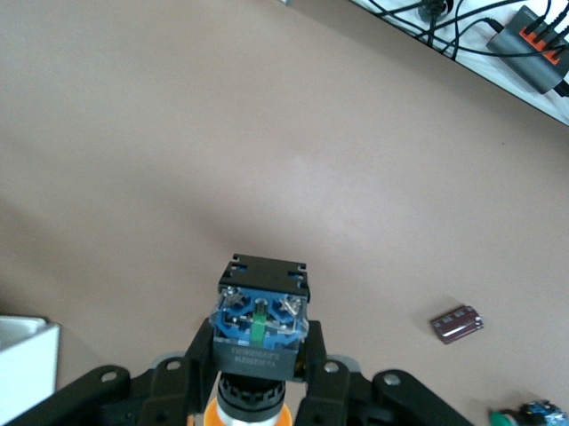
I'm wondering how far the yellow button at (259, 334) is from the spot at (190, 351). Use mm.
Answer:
27mm
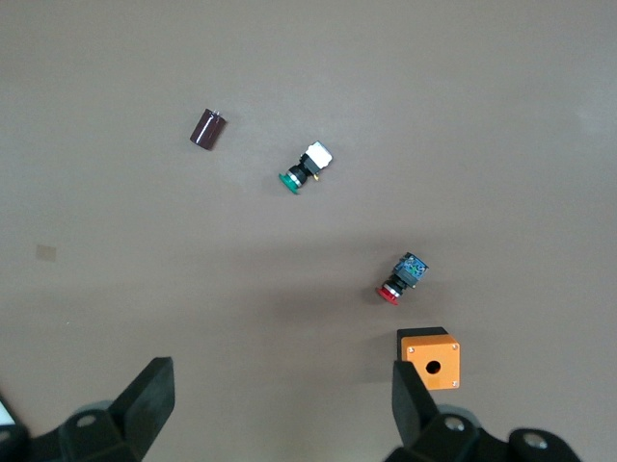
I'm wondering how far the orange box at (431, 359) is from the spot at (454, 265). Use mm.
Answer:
149mm
